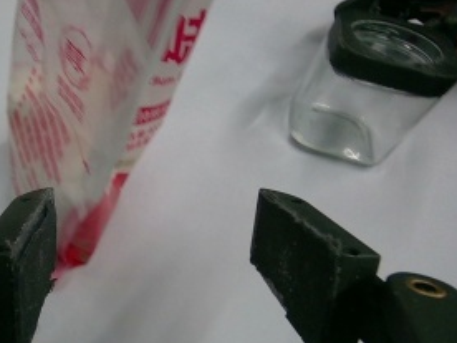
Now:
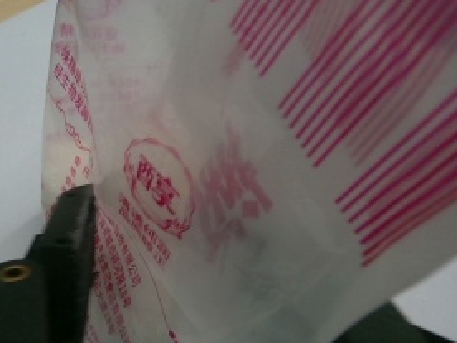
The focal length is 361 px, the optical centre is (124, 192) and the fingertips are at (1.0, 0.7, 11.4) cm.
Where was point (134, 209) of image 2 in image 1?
[65, 83]
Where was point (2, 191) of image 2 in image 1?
out of view
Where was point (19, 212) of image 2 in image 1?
out of view
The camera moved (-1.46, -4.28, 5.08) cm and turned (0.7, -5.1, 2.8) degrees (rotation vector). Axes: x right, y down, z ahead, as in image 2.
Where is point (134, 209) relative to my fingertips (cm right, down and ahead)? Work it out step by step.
Same point in image 1: (65, 83)
Lens distortion: small
Without the rotation = (65, 83) rotated by (-0.7, 5.1, -2.8) degrees = (93, 91)
Parallax in y = 91 - 209 = -118 px
Pixels from centre = 91 - 192 = -101 px
Depth = (focal length · move down - pixels from centre · move ahead) / parallax = (361 · (-4.28) - (-101) · 5.08) / (-118) = (-1545.08 - (-513.08)) / (-118) = -1032 / (-118) = 8.7 cm
Right of the camera = (x - centre x) · depth / focal length = (134 - 124) · 8.7 / 361 = 0.2 cm
Down from the camera = (y - centre y) · depth / focal length = (209 - 192) · 8.7 / 361 = 0.4 cm
Offset = (right, down, depth) - fingertips = (0.2, 0.4, 8.7) - (1.0, 0.7, 11.4) = (-0.8, -0.3, -2.7) cm
Between the fingers? maybe
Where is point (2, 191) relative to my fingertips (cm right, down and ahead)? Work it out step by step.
Same point in image 1: out of view, so can't triangulate
Depth ≈ 22.4 cm
Right of the camera = (x - centre x) · depth / focal length = (2 - 124) · 22.4 / 361 = -7.6 cm
Down from the camera = (y - centre y) · depth / focal length = (191 - 192) · 22.4 / 361 = -0.1 cm
Offset = (right, down, depth) - fingertips = (-7.6, -0.1, 22.4) - (1.0, 0.7, 11.4) = (-8.6, -0.8, 11.0) cm
Between the fingers? no
